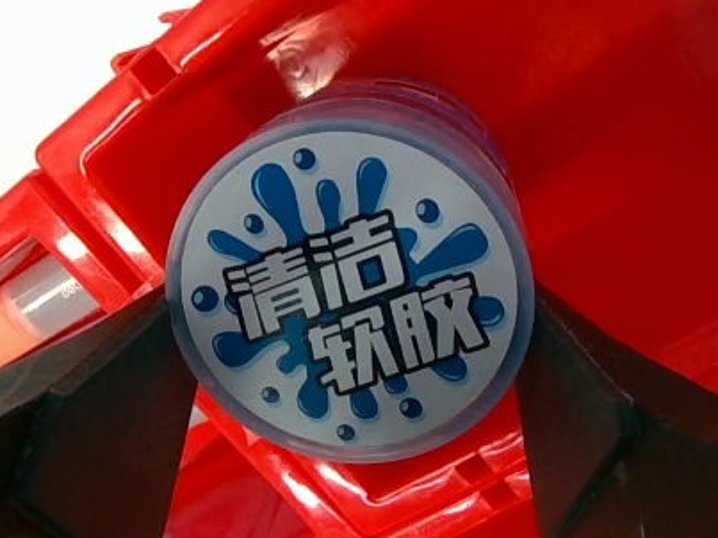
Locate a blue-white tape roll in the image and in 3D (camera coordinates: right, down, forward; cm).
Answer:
(350, 289), at (-0.1, 0.3, 12.1)

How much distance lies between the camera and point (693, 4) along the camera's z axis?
0.180 m

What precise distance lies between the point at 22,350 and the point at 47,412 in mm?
183

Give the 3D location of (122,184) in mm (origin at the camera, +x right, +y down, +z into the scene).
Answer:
(-48, -17, 143)

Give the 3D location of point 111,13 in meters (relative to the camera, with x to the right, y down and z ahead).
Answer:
(-0.075, -0.077, 0.207)

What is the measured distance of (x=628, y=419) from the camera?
7.5 centimetres

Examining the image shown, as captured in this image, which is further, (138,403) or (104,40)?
(104,40)

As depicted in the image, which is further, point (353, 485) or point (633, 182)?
point (633, 182)

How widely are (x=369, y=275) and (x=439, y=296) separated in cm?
1.2

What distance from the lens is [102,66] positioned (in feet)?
0.704

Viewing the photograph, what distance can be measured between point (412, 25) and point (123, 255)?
103 mm

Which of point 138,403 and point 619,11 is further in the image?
point 619,11

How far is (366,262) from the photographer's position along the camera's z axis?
0.392ft

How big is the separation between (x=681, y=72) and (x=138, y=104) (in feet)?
0.478

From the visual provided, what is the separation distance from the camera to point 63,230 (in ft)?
0.482

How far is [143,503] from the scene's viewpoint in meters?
0.073

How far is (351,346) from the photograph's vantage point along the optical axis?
12.5 centimetres

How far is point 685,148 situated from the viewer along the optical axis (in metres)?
0.197
